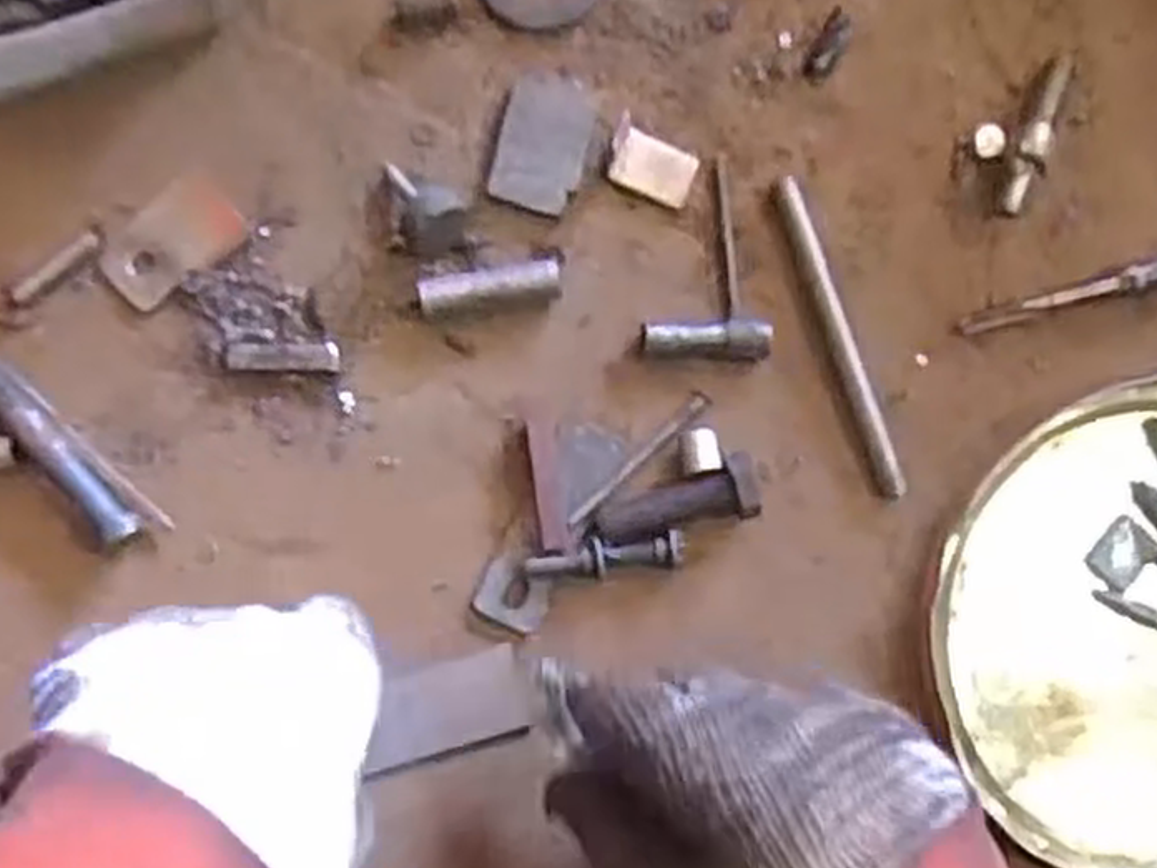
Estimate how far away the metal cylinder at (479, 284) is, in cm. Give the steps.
Edge pixels: (414, 300), (563, 276)
Real span parallel to the image plane ≈ 5.5 cm
Apparent span = √((563 − 414)² + (300 − 276)²) = 151 px
Focal length ≈ 1270 px
Depth = focal length × real span / apparent span = 1270 × 5.5 / 151 = 46.3 cm
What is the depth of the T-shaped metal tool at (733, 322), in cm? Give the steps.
Edge pixels: (715, 158), (708, 361)
Real span parallel to the image plane ≈ 7.4 cm
Apparent span = √((715 − 708)² + (361 − 158)²) = 203 px
Depth = focal length × real span / apparent span = 1270 × 7.4 / 203 = 46.3 cm
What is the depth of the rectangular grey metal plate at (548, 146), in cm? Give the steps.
Edge pixels: (559, 74), (527, 214)
Real span parallel to the image plane ≈ 5.2 cm
Apparent span = √((559 − 527)² + (214 − 74)²) = 144 px
Depth = focal length × real span / apparent span = 1270 × 5.2 / 144 = 45.9 cm
